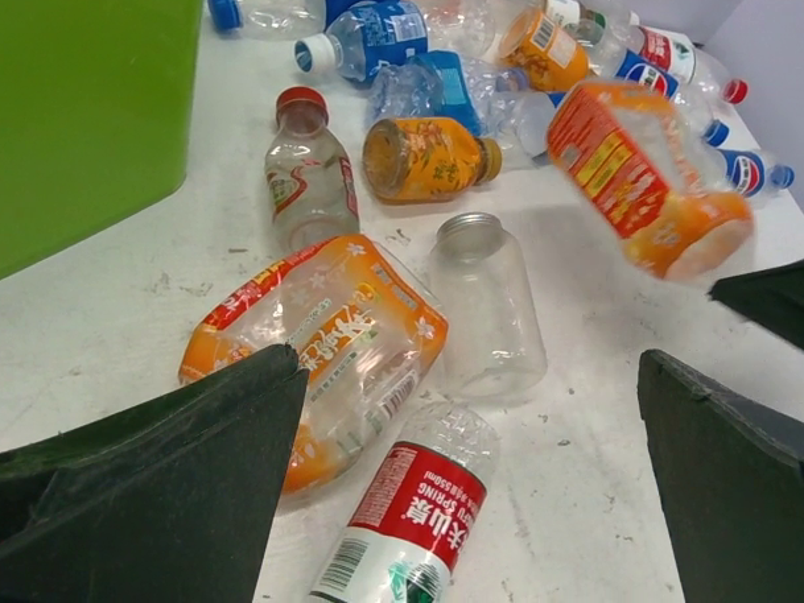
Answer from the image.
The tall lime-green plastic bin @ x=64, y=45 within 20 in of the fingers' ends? Yes.
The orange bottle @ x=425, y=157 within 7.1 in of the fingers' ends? No.
